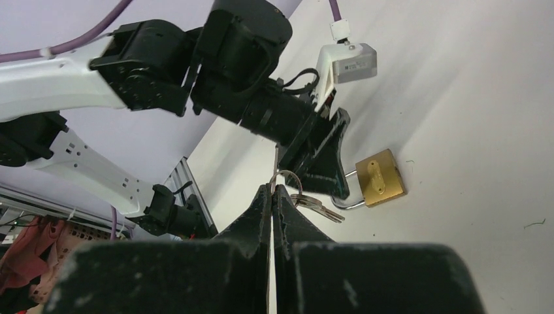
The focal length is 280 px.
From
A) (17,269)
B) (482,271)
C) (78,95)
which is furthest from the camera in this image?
(17,269)

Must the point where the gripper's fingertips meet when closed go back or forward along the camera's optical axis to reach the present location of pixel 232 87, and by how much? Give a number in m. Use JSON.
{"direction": "forward", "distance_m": 0.127}

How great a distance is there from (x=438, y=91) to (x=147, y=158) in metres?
0.77

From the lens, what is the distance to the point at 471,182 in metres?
0.30

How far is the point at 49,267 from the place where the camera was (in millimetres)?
761

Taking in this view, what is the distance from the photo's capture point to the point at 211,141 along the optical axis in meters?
0.80

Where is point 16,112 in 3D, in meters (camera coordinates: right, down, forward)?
(-0.287, -0.051, 0.309)

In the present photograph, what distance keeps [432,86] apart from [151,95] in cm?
35.8

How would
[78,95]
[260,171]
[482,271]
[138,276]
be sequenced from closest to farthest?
[138,276], [482,271], [78,95], [260,171]

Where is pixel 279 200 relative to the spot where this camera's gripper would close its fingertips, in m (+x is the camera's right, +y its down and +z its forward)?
(0.003, 0.001, -0.033)

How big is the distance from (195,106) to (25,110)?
19.1cm

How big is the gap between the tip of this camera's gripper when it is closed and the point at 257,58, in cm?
14.9

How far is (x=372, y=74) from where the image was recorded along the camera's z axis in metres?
0.27

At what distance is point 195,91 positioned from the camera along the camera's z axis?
28.2 cm

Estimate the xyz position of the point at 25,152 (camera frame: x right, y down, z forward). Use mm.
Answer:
(-321, -8, 360)

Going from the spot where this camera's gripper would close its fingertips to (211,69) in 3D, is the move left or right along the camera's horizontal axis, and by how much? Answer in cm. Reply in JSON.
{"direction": "left", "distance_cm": 5.8}

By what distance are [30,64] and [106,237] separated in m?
0.74

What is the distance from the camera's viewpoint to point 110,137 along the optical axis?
0.77 meters

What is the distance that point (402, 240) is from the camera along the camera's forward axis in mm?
322

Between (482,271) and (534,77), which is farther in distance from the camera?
(534,77)

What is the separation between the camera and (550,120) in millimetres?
277

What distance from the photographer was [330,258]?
0.03 meters

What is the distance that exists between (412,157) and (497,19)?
8.42 inches

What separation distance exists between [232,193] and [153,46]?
0.39 m

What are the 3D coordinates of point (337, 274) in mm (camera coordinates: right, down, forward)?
(7, 13, 32)

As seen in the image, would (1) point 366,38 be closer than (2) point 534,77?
No
